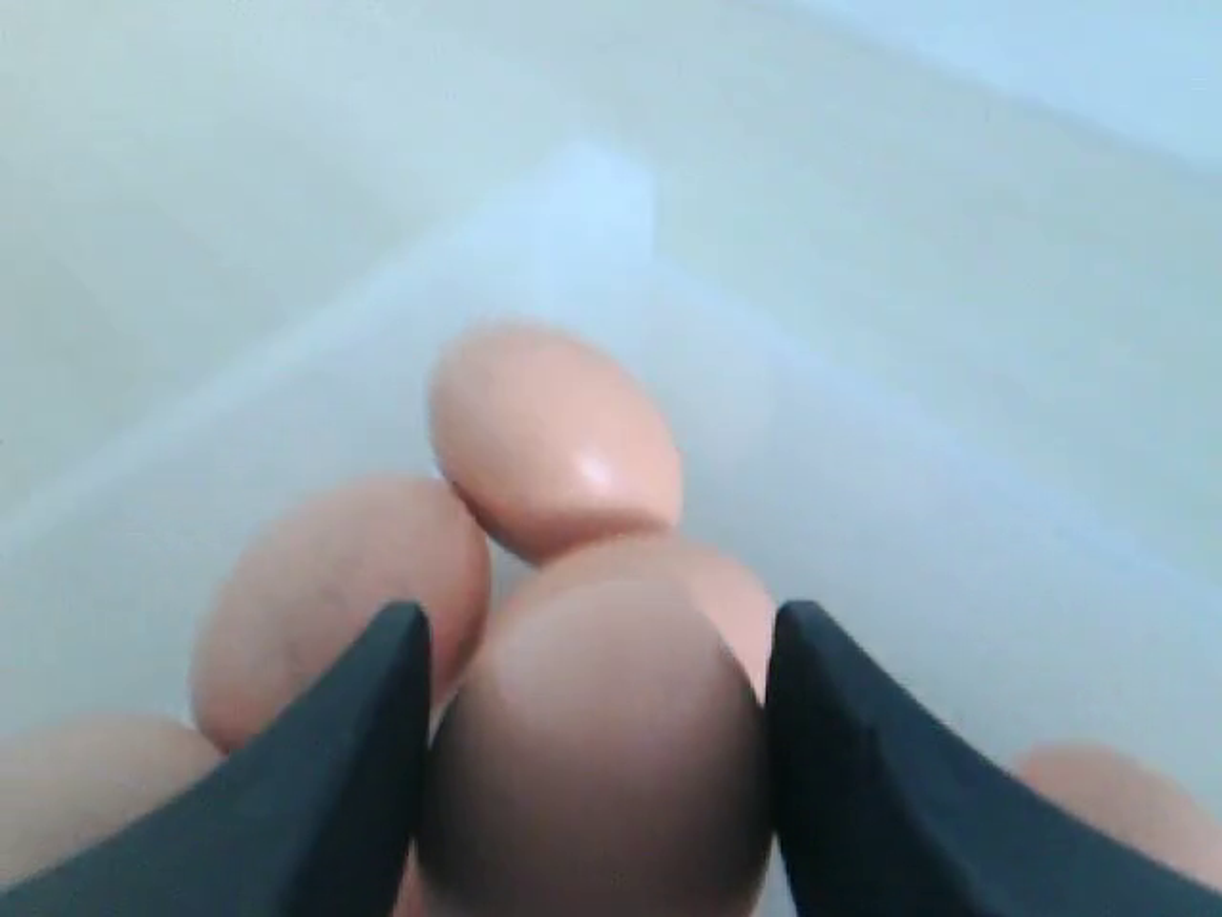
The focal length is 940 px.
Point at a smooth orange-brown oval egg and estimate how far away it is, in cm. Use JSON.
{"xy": [600, 759], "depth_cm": 9.9}
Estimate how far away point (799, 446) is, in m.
0.258
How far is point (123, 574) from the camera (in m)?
0.230
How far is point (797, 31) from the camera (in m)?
0.409
